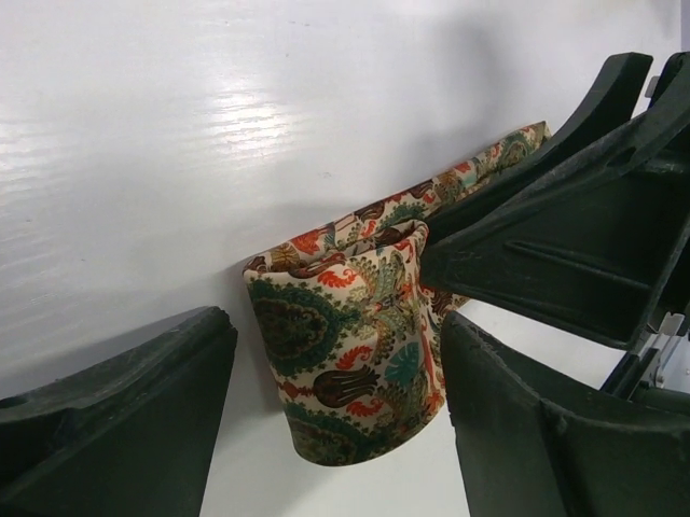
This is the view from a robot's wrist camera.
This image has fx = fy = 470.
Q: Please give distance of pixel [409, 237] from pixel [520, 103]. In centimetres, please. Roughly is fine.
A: 19
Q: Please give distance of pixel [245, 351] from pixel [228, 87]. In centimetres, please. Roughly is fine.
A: 9
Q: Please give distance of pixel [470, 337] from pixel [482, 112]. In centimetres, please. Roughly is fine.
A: 19
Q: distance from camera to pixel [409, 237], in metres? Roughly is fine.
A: 0.16
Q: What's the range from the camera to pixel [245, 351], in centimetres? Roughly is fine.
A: 16
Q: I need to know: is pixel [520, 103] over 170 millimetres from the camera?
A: yes
